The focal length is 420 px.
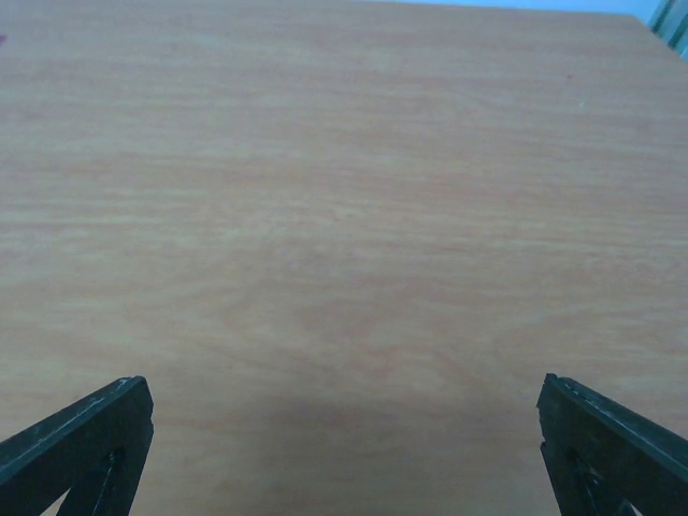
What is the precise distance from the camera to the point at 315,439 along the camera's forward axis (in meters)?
0.14

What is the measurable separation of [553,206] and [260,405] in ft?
0.57

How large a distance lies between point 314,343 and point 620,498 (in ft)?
0.34

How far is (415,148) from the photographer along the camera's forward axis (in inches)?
9.69

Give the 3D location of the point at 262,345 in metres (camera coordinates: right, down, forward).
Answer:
(-0.029, 0.034, 0.159)

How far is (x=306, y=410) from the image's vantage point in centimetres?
14.3

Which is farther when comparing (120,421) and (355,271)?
(355,271)

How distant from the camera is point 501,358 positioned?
0.16 metres

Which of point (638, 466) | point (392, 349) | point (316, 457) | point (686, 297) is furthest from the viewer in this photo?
point (686, 297)

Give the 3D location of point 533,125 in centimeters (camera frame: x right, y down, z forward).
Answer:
(12.4, -8.3, 26.9)

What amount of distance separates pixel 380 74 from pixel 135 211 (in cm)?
19.7

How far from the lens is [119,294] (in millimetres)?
171

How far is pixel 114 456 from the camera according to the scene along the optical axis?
0.08 m

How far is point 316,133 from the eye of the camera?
0.25 m

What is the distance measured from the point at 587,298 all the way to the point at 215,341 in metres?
0.15

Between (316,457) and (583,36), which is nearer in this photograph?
(316,457)

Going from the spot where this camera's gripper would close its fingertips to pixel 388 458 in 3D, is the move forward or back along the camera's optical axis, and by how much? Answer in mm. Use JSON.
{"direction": "forward", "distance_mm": 39}

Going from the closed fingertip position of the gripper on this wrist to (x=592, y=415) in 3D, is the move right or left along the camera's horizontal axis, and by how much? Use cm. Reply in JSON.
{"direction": "right", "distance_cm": 4.4}

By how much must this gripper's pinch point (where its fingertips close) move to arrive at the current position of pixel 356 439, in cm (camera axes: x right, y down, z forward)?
(0.4, 2.6, 4.3)

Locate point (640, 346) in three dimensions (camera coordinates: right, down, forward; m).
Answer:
(0.118, 0.036, 0.165)

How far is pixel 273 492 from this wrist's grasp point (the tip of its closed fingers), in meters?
0.05

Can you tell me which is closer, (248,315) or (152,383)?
(152,383)

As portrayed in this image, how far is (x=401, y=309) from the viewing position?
6.78 inches

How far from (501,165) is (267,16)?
258mm

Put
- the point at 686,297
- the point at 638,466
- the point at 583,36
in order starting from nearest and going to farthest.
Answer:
the point at 638,466, the point at 686,297, the point at 583,36

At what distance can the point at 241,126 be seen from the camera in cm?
25.5

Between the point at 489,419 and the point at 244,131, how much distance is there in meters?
0.20
